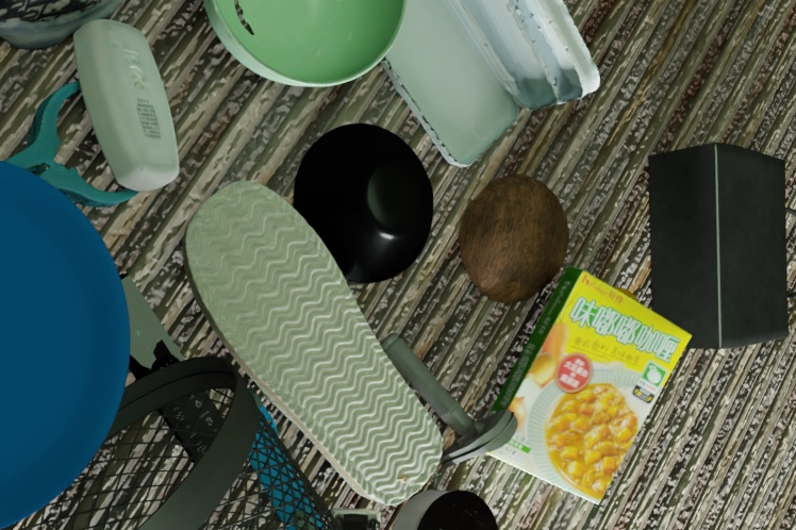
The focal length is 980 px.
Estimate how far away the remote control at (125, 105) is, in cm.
64.7
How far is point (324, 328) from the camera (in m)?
0.688
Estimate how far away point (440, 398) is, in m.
0.734
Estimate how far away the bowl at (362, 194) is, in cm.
73.6
